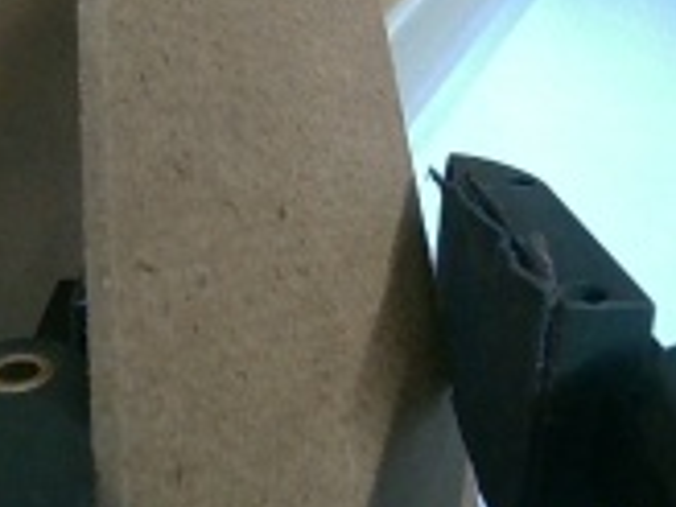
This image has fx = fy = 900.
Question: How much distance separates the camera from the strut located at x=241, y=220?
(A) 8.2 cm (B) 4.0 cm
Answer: A

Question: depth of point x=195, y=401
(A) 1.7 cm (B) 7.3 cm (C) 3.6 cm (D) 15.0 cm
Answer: B

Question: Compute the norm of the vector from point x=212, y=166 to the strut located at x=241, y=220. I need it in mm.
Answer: 6 mm.

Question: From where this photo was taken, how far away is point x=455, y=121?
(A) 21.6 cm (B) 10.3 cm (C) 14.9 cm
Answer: A

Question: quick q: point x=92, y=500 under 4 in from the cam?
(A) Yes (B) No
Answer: A

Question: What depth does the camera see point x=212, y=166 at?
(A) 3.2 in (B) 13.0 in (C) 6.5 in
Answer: A

